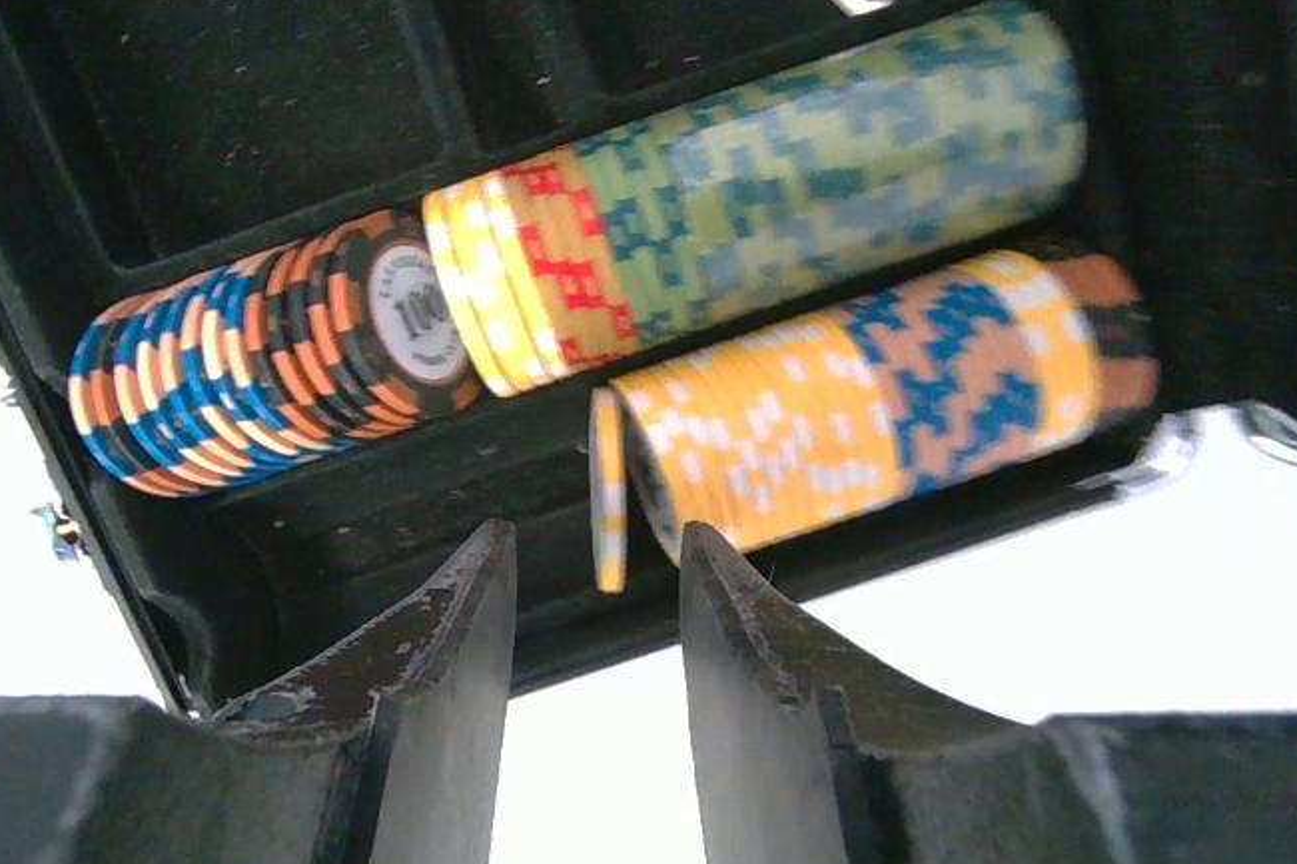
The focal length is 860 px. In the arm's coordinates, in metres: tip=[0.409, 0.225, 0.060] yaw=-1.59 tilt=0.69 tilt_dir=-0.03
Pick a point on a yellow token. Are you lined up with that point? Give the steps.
Yellow token: at (439, 238)
Where the gripper would land if lowered straight down: (598, 528)
Error right in the picture ≈ -0.027 m
Error up in the picture ≈ 0.050 m
Picture right, in the arm's axes = (cos(yaw), sin(yaw)) = (cos(-1.59), sin(-1.59)) = (-0.019, -1.000)
Picture up, in the arm's axes = (-sin(yaw), cos(yaw)) = (1.000, -0.019)
Move = error right × picture right + error up × picture up = -0.027 × (-0.019, -1.000) + 0.050 × (1.000, -0.019) = (0.051, 0.026) m
Target = tip + move = (0.409, 0.225) + (0.051, 0.026) = (0.460, 0.251) m
Distance to move = √(0.051² + 0.026²) = 0.057 m
Lined up (within 0.02 m)? 0.057 ≥ 0.02, so no
